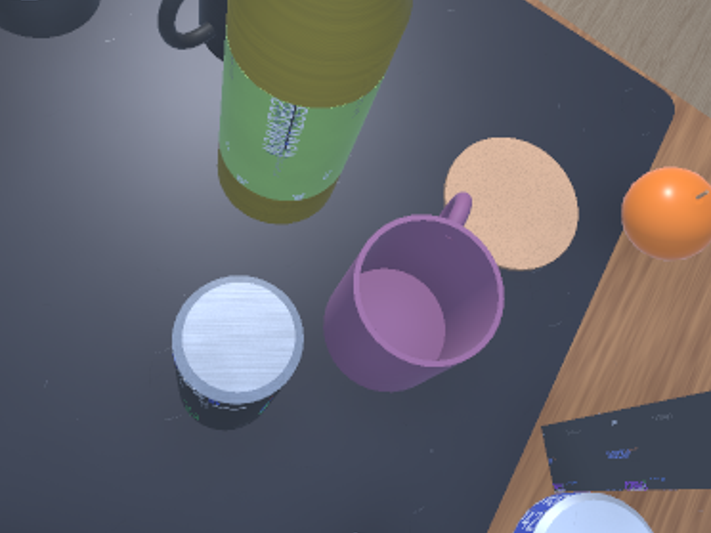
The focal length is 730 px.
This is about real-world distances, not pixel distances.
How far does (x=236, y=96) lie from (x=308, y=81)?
0.188 ft

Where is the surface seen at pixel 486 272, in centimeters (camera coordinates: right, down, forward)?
(7.0, 0.3, 38.6)

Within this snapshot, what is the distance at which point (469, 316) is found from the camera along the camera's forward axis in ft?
1.36

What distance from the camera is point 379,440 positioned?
1.424ft

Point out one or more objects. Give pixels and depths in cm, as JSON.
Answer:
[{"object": "mug", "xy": [415, 300], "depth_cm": 45.9}, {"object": "coaster", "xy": [515, 201], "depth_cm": 49.4}]

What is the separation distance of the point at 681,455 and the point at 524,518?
131 mm

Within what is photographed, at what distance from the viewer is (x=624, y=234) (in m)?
0.51

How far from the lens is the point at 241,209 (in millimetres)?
454

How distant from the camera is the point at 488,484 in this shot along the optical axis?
43.9 centimetres

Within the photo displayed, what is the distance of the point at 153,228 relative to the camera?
0.44m

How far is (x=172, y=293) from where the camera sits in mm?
435

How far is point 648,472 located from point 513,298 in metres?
0.15

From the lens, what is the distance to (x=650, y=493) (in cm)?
45.8

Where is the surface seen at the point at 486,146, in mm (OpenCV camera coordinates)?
(91, -84, 503)
